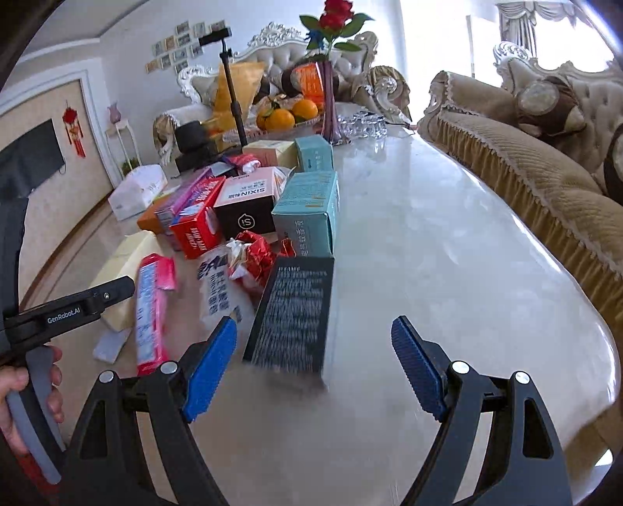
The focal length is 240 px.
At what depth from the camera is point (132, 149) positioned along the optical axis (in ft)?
7.781

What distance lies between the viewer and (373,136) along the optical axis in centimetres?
49.9

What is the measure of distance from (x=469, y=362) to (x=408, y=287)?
0.074m

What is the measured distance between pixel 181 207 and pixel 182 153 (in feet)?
1.353

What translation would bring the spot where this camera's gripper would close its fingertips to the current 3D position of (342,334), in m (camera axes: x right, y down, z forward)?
(0.016, 0.015, 0.020)

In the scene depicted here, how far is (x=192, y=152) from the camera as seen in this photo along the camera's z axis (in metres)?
0.502

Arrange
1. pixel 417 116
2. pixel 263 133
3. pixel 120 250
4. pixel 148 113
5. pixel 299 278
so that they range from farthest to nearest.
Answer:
1. pixel 148 113
2. pixel 417 116
3. pixel 263 133
4. pixel 120 250
5. pixel 299 278

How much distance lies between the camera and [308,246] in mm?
196

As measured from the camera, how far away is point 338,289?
17.9 cm

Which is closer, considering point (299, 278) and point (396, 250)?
point (299, 278)

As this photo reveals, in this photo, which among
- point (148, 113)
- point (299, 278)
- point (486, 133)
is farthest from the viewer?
point (148, 113)

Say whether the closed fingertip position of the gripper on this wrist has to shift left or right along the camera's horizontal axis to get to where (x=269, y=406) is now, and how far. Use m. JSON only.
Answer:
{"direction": "left", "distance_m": 0.028}

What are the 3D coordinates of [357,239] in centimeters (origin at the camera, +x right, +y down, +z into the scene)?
(3.9, -1.5, 22.2)

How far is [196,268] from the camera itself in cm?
22.1

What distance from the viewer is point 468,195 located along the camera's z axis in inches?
10.29

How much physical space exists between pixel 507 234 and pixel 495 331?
0.131 meters

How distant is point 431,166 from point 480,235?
0.188 m

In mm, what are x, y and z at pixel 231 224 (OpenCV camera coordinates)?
(-85, -31, 230)

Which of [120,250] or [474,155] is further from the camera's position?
[474,155]

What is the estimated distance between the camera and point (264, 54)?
1399 millimetres

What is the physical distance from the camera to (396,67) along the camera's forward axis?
1.940m

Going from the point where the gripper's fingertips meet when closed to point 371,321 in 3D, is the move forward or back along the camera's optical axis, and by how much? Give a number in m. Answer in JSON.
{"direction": "forward", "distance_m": 0.025}

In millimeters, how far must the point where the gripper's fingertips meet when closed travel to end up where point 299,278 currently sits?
26

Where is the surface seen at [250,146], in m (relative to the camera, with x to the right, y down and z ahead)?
(-0.118, -0.197, 0.389)

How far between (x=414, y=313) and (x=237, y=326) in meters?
0.119

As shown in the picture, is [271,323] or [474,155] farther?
[474,155]

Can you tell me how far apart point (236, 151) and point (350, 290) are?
0.455 metres
